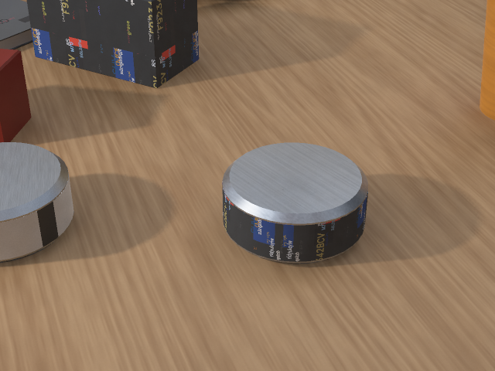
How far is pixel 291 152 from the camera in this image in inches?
19.55

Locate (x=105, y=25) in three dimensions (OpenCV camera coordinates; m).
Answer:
(-0.111, -0.125, 0.641)

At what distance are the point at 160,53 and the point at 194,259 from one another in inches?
9.00

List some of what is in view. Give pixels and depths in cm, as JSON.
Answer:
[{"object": "can", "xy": [295, 202], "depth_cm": 45.1}]

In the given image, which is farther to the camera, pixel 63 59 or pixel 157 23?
pixel 63 59

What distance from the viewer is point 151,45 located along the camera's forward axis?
24.74 inches

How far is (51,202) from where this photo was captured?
460 mm

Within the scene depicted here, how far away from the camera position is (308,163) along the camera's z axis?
486 millimetres

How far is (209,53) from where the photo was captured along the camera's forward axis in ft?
2.313

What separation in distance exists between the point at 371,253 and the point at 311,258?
0.128 feet

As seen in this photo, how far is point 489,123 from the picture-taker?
60.1cm

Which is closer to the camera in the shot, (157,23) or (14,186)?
(14,186)

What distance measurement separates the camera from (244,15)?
779 mm

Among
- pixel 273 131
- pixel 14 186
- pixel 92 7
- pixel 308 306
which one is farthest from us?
pixel 92 7

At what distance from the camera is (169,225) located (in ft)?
1.617

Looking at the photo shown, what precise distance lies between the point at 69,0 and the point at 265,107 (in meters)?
0.179

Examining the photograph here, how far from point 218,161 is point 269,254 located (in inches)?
4.64

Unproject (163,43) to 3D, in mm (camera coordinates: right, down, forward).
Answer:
(-66, -111, 638)
